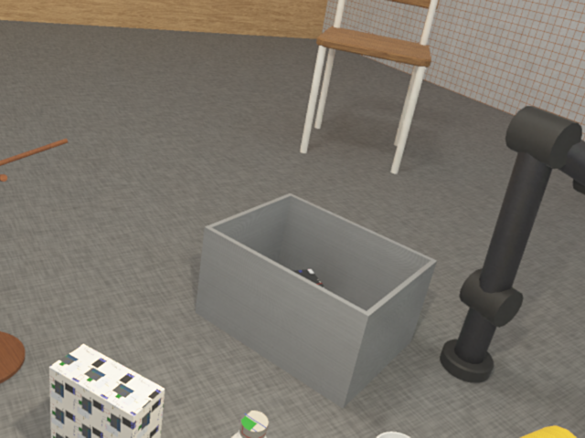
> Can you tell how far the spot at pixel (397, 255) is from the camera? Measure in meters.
1.28
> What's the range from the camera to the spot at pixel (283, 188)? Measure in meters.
2.00
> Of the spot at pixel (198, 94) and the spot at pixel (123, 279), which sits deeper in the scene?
spot at pixel (198, 94)
